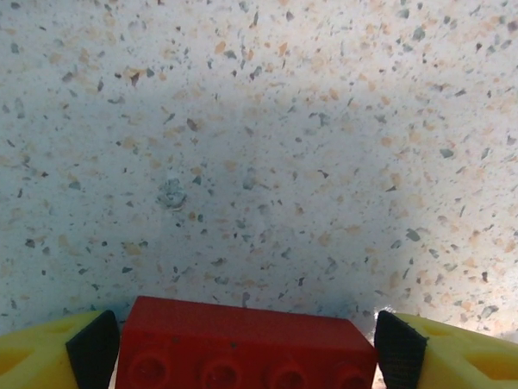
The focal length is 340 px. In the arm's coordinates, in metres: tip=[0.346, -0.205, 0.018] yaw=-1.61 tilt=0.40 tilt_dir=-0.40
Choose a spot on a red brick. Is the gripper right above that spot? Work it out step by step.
Red brick: pixel (242, 359)
Where the gripper would land: (246, 329)
Offset right in the image ≈ -0.003 m
Offset up in the image ≈ -0.001 m
Image right, in the arm's axes = (cos(yaw), sin(yaw)) = (cos(-1.61), sin(-1.61)) = (-0.039, -0.999)
Image up, in the arm's axes = (-sin(yaw), cos(yaw)) = (0.999, -0.039)
Move = offset right × image right + offset up × image up = -0.003 × (-0.039, -0.999) + (-0.001) × (0.999, -0.039) = (-0.001, 0.003) m
New position = tip + move = (0.346, -0.205) + (-0.001, 0.003) = (0.345, -0.202) m
Length of the move = √((-0.001)² + 0.003²) = 0.003 m
Lined up (within 0.02 m)? 0.003 < 0.02, so yes
